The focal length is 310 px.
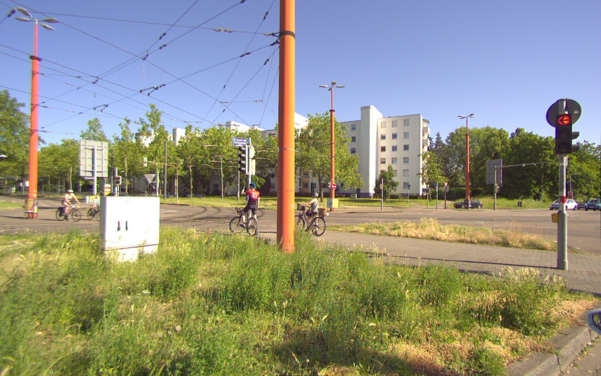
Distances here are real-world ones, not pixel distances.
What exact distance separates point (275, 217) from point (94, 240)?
3.80 m

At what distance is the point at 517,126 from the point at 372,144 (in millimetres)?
37931

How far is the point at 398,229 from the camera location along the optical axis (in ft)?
39.8

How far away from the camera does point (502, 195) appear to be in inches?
2261

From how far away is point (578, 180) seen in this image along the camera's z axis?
6046cm

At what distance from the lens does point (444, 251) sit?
8140mm

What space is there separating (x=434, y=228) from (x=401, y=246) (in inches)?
141

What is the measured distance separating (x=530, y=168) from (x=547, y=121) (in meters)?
68.3

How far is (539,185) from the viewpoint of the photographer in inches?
2329

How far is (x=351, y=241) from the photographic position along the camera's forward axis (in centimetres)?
979

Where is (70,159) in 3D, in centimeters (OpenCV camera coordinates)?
(-4728, -609, 6277)

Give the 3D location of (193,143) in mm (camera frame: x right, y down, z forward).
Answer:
(-21027, -8592, 59131)

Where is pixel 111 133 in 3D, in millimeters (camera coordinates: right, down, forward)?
(-31217, -8862, 50228)

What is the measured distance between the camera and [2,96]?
2141 inches

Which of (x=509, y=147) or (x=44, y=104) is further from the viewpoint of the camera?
(x=509, y=147)

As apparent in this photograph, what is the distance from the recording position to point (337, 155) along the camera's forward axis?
5506 cm

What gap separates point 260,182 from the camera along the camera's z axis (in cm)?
7638

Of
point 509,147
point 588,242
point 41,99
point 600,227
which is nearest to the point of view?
point 588,242

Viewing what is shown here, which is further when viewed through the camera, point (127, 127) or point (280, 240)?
point (127, 127)

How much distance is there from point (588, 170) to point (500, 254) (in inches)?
2854

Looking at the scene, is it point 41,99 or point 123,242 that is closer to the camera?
point 123,242

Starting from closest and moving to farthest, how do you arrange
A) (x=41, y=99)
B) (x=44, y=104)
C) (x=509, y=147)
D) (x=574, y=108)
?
(x=574, y=108) → (x=41, y=99) → (x=44, y=104) → (x=509, y=147)

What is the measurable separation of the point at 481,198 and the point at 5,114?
276 ft
